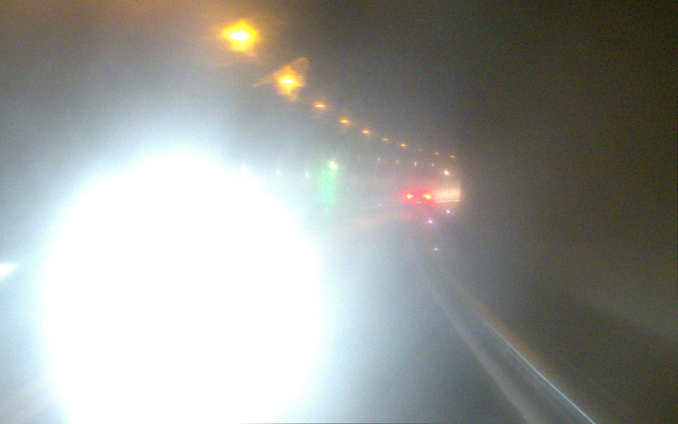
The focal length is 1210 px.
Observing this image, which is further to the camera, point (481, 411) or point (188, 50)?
point (188, 50)

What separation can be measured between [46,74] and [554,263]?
13.6m

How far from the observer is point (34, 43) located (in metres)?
24.9

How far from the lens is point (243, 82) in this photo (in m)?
40.1

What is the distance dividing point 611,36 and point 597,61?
115 centimetres

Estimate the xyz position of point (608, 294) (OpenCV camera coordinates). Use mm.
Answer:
(3064, 971, 13620)

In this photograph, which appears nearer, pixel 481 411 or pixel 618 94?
pixel 481 411

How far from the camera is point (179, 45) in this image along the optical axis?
29.4m

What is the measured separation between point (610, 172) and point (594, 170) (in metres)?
1.58

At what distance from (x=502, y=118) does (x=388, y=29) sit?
324cm

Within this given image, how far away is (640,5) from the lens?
39.3 ft

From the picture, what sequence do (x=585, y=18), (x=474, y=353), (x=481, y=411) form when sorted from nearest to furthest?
(x=481, y=411), (x=474, y=353), (x=585, y=18)

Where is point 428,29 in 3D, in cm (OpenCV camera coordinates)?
(200, -386, 2642)

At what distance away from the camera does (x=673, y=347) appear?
10.6 meters

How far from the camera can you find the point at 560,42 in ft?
53.9

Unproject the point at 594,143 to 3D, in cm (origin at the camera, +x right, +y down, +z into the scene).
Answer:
(326, -80, 1533)

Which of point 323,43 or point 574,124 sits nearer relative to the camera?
point 574,124

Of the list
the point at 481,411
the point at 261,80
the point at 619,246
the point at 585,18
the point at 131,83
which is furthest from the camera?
the point at 261,80

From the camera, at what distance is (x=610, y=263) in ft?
46.4

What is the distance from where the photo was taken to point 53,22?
2408 centimetres

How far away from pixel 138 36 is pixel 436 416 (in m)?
20.2

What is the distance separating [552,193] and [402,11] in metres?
6.15

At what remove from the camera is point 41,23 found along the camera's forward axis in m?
24.1
